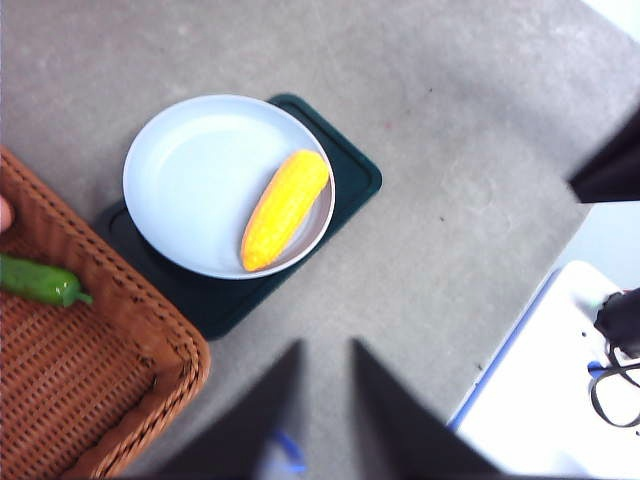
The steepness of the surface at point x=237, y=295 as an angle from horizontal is 1 degree.
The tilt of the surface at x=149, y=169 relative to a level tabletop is 45 degrees.
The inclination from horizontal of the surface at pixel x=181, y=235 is 22 degrees.
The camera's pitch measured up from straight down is 27 degrees.
